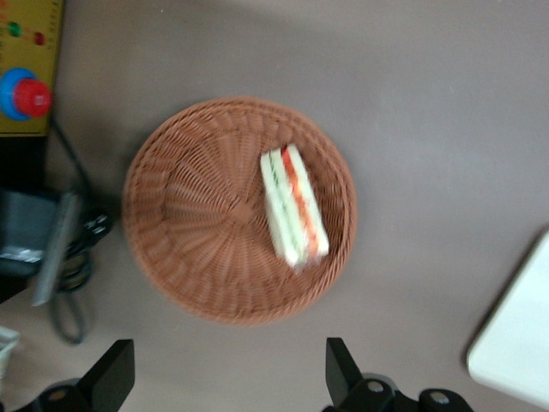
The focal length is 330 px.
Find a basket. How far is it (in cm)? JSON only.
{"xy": [190, 223], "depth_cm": 44.6}
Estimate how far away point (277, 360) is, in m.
0.52
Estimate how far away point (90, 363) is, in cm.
52.4
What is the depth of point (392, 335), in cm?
50.3
